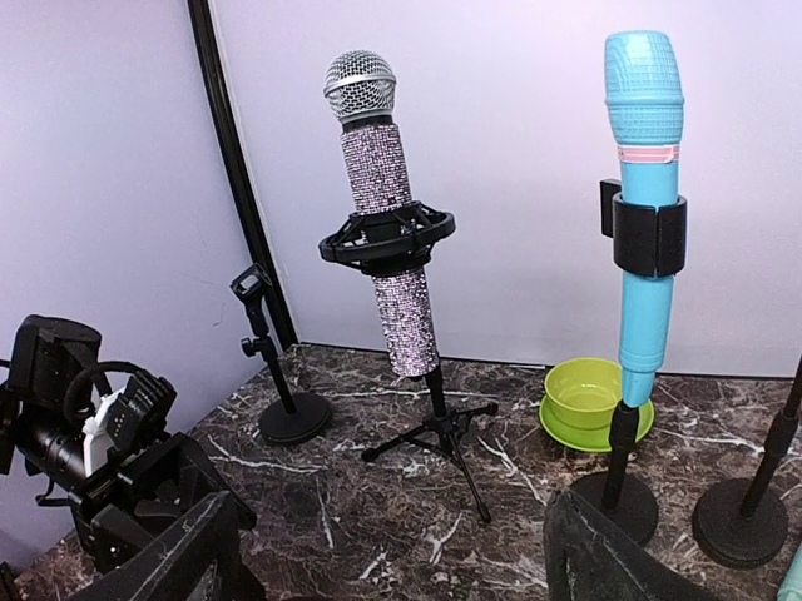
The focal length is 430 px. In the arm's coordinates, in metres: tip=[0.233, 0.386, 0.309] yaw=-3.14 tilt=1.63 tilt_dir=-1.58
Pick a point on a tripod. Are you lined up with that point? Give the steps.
Tripod: at (449, 422)
Spot straight below the gripper: below the picture
Gap right in the picture ~ 0.020 m
Gap up in the picture ~ 0.308 m
Picture right, in the arm's axes = (cos(yaw), sin(yaw)) = (cos(-3.14), sin(-3.14)) = (-1.000, -0.002)
Picture up, in the arm's axes = (-sin(yaw), cos(yaw)) = (0.002, -1.000)
Move = gap right * picture right + gap up * picture up = 0.020 * (-1.000, -0.002) + 0.308 * (0.002, -1.000) = (-0.019, -0.308) m
Goal = tip + move = (0.233, 0.386) + (-0.019, -0.308) = (0.214, 0.078) m
Length of the move = sqrt((-0.019)**2 + (-0.308)**2) = 0.309 m
Lined up (within 0.02 m)? 0.309 >= 0.02, so no
